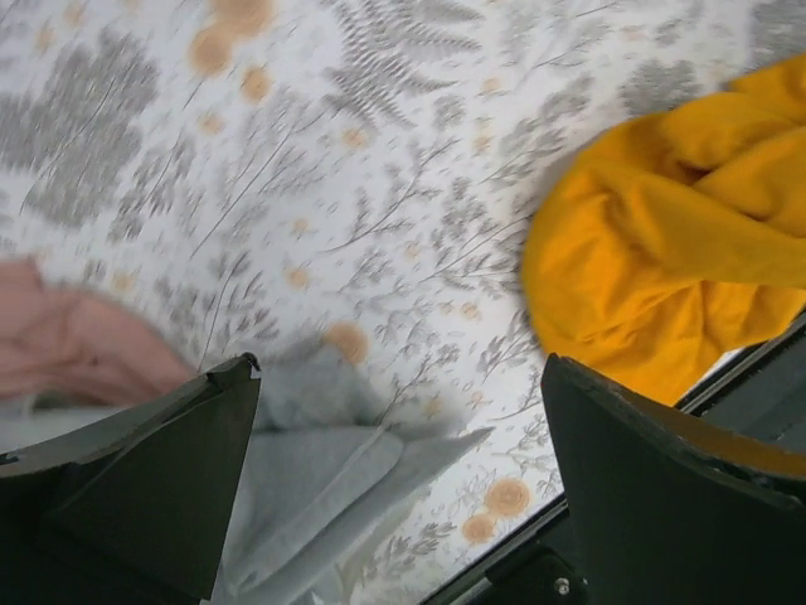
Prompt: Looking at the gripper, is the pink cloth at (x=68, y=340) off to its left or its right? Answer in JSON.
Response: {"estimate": "left"}

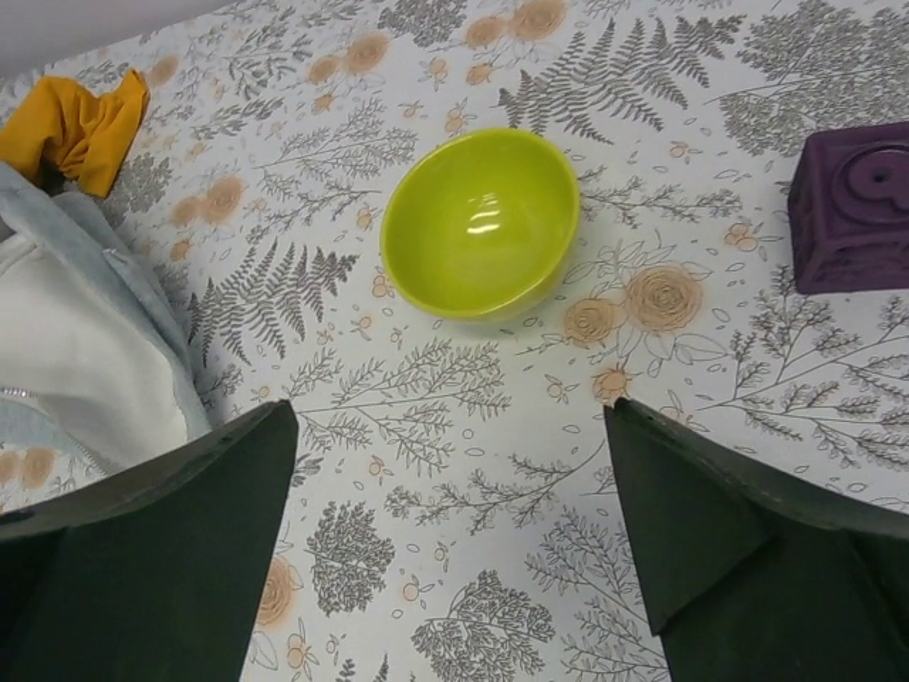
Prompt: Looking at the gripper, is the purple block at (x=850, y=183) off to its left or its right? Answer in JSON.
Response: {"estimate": "right"}

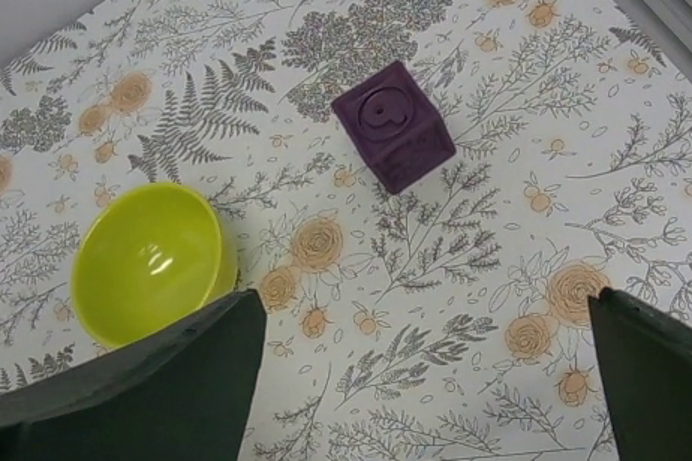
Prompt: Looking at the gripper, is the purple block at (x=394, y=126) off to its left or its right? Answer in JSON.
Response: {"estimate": "left"}

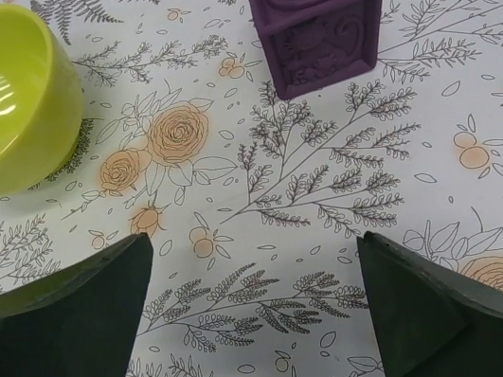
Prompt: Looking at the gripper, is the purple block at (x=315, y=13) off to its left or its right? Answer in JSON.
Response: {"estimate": "right"}

